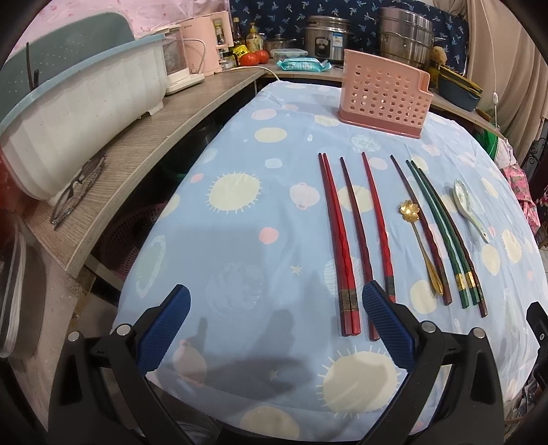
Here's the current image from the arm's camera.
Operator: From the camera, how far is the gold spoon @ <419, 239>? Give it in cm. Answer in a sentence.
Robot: Its depth is about 19.6 centimetres.
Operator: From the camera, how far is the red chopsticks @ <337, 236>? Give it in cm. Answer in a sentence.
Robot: Its depth is about 20.3 centimetres.
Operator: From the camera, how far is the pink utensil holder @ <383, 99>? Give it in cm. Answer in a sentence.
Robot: Its depth is about 30.1 centimetres.
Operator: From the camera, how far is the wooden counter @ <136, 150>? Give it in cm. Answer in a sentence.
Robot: Its depth is about 25.6 centimetres.
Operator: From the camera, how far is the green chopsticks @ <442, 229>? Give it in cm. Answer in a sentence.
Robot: Its depth is about 19.7 centimetres.
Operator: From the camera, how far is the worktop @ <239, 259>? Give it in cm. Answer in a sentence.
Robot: Its depth is about 19.3 centimetres.
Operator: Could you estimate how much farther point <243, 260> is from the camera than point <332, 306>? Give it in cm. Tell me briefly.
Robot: 3.1 centimetres.
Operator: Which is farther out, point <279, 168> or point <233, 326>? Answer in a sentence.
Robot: Point <279, 168> is further away.
